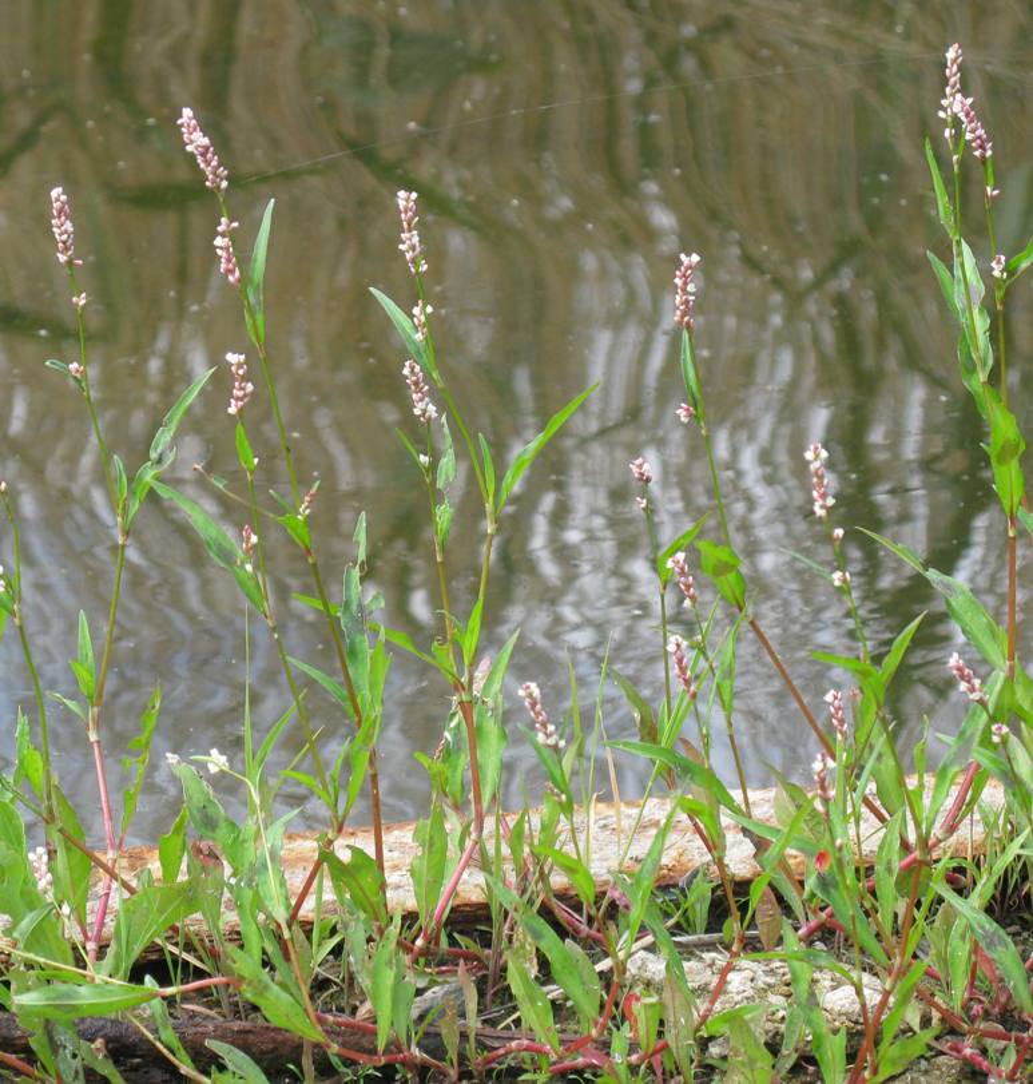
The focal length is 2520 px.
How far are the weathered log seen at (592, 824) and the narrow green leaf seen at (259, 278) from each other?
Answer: 357 millimeters
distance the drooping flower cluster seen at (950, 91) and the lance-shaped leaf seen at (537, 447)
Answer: 216 millimeters
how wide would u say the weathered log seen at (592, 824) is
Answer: 41 millimeters
